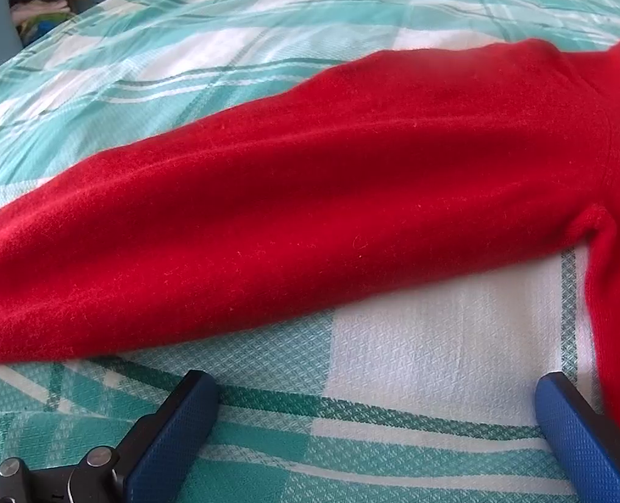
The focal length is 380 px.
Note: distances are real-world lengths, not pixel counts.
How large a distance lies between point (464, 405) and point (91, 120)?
238mm

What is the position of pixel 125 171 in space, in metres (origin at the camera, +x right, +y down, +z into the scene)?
(-0.076, -0.032, 0.138)

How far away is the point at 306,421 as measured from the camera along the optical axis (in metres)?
0.082

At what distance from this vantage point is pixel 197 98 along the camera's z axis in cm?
18.3

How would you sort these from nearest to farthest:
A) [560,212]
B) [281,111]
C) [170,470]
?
1. [170,470]
2. [560,212]
3. [281,111]

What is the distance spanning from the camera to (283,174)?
119 millimetres

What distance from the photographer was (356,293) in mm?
102

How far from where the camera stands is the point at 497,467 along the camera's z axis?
68 mm

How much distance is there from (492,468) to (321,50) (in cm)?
21.9

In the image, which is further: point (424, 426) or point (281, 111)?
point (281, 111)

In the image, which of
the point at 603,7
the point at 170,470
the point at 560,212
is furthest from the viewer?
the point at 603,7

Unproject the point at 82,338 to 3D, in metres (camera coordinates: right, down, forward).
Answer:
(-0.071, 0.025, 0.098)

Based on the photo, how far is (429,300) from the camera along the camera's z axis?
100mm

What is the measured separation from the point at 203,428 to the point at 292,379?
0.026 metres

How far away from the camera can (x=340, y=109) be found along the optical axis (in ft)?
0.477

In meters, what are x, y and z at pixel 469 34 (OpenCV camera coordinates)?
(0.103, -0.154, 0.213)

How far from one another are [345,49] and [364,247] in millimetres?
153

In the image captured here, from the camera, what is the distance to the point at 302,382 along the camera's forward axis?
8.9 cm

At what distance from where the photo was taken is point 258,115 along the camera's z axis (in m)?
0.151

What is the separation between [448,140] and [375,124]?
1.05 inches

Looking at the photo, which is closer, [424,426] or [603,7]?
[424,426]

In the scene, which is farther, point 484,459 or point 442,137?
point 442,137

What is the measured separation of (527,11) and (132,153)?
403 millimetres
